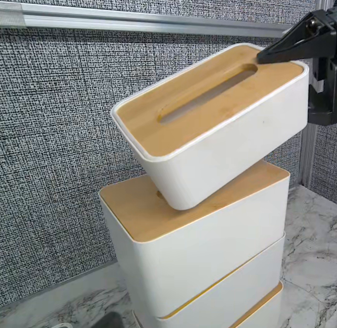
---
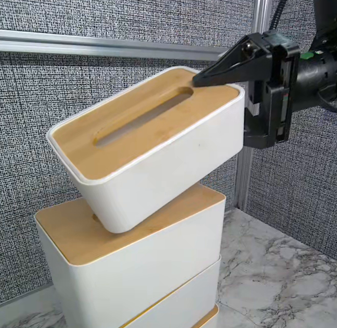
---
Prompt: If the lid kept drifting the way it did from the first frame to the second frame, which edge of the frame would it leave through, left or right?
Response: left

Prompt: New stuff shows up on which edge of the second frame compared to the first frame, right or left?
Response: right

